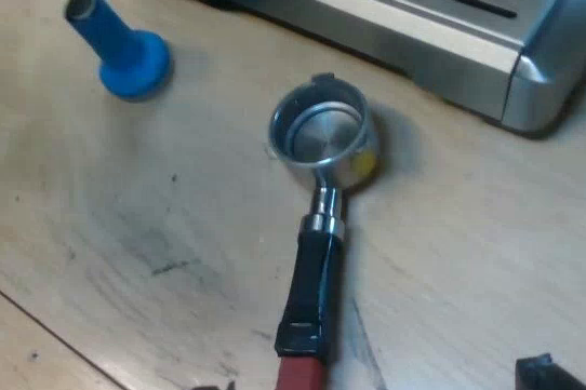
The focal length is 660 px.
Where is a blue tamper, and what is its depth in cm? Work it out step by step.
Location: (128, 49)
Edges: (65, 19), (163, 82)
Apparent size = √((163 − 65)² + (82 − 19)²) = 117 px
Actual size ≈ 7.1 cm
Depth = focal length × actual size ÷ apparent size = 660 × 7.1 ÷ 117 = 40.1 cm
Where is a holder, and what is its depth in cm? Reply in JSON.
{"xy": [322, 132], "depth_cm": 39.3}
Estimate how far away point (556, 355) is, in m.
0.34
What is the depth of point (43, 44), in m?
0.49
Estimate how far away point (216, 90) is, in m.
0.44
